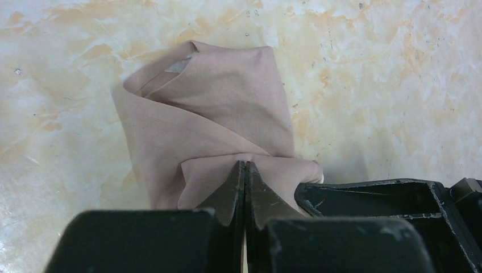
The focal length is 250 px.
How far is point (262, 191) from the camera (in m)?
0.10
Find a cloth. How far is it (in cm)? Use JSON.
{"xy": [210, 113], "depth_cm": 15.1}
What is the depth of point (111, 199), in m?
0.13
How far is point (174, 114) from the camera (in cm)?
14.1
